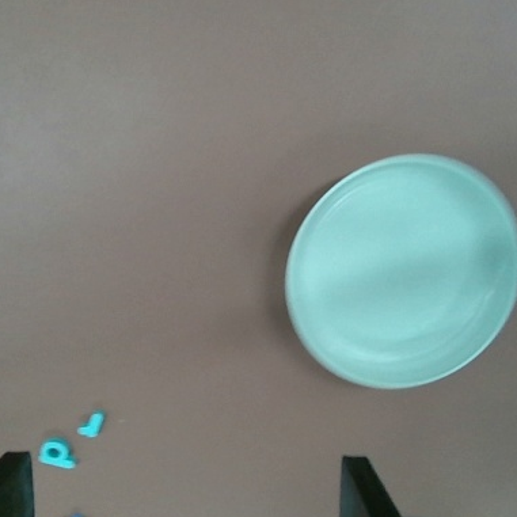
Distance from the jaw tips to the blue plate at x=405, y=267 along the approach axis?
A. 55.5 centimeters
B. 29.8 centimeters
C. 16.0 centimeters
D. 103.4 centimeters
B. 29.8 centimeters
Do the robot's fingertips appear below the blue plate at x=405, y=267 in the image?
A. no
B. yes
B. yes
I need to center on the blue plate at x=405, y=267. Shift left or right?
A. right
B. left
A. right
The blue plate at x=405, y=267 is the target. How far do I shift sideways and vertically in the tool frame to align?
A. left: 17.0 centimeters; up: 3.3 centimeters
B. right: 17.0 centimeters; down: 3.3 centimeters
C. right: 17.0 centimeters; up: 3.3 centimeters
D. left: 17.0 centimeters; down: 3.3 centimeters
C. right: 17.0 centimeters; up: 3.3 centimeters
